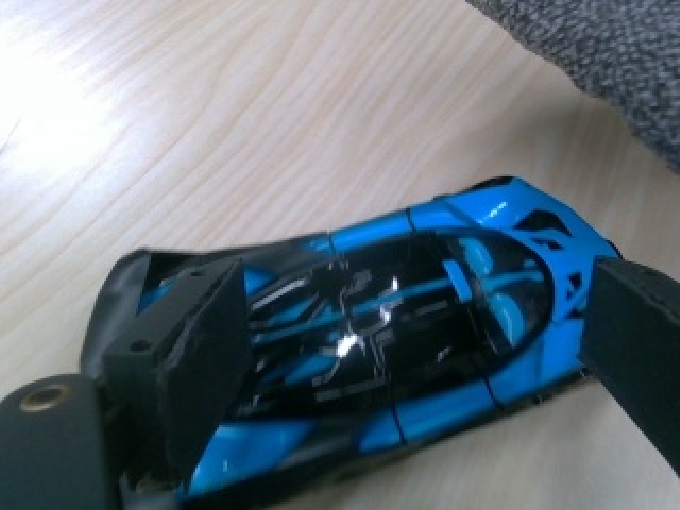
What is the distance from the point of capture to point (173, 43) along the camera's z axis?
21.1cm

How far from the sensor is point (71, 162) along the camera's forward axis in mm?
177

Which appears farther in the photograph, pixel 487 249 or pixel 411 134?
pixel 411 134

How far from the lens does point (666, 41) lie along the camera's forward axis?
122mm

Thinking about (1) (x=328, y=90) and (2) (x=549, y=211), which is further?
(1) (x=328, y=90)

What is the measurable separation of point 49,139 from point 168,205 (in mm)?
58

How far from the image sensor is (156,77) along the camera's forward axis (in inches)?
7.87

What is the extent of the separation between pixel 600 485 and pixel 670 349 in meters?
0.081

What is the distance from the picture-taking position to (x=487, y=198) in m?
0.140

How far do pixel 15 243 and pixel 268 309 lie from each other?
0.334ft

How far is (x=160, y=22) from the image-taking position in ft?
0.717

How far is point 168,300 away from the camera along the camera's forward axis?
0.081 meters

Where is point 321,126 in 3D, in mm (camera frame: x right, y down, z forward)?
(-7, -52, 187)

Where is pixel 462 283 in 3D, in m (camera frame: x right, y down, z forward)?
(0.030, 0.007, 0.112)

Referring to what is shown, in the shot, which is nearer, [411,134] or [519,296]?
[519,296]

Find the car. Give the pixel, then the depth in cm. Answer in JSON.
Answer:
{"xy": [419, 309], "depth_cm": 11.0}

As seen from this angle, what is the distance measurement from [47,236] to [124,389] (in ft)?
0.389

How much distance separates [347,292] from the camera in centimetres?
11.4
